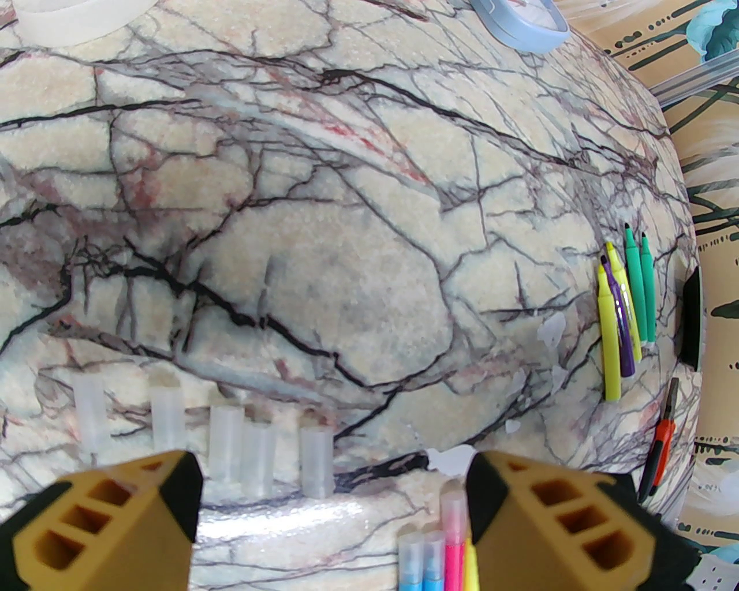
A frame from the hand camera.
Prompt: Is `depth(the purple marker located at <624, 337>) - depth(the tape roll)` negative or positive?
Response: positive

Prompt: If a second camera were placed far out along the first camera's view direction, facing back at it, which object would it see as closer, the yellow marker located at <607, 306> or the tape roll?
Response: the yellow marker

Prompt: Annotating this image, I draw a line starting at the tape roll and ending at the gripper. Does it head left or right?
Response: right

Prompt: If the cap located at <316, 438> and the purple marker located at <624, 337> were slid sideways until both sat on one line of sight from the camera, which would block the view of the other, the purple marker located at <624, 337> or the cap located at <316, 438>?
Response: the cap

Prompt: Bucketing x into two bins where bin 0 is the right half, which does the tape roll fall in, column 1 or column 0?
Response: column 1

Prompt: Exchanging the yellow marker located at <607, 306> with the cap located at <316, 438>, does the cap located at <316, 438> travel toward the image's right or left side?
Response: right

